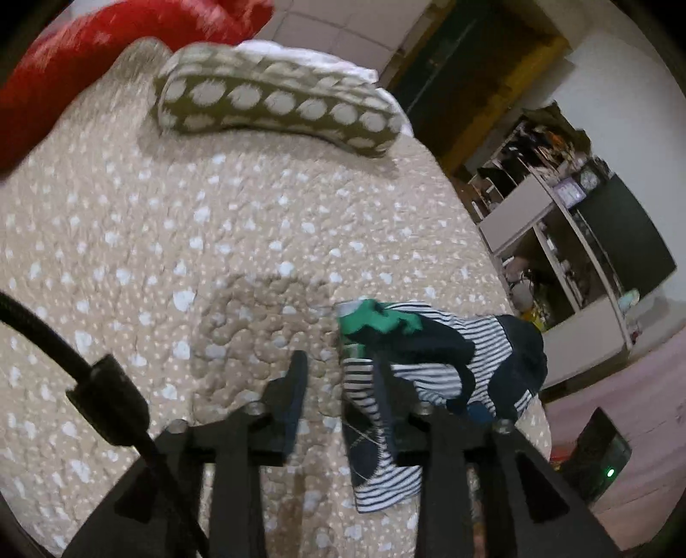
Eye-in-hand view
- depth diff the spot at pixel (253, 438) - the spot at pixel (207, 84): -15.1 cm
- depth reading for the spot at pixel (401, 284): 29.1 cm
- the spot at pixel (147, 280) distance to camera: 16.9 cm
